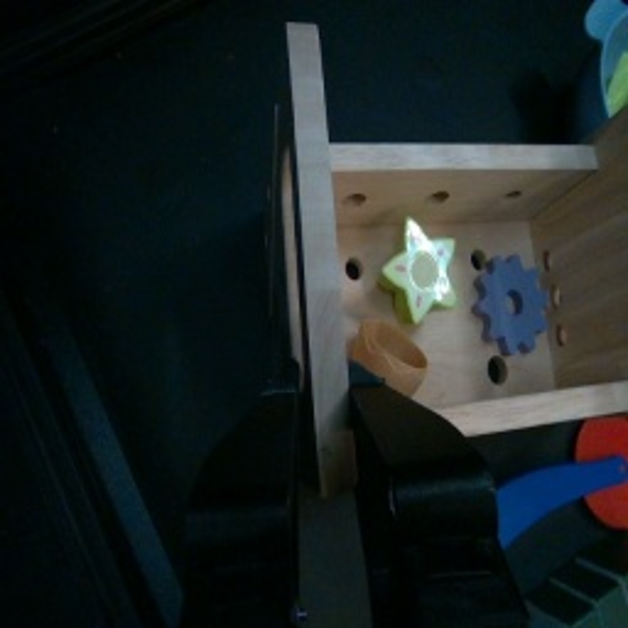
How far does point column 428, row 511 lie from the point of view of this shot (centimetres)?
Maybe 7.1 cm.
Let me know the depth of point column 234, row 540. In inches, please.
Estimated at 2.7 in.
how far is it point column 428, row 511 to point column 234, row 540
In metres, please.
I get 0.036 m.
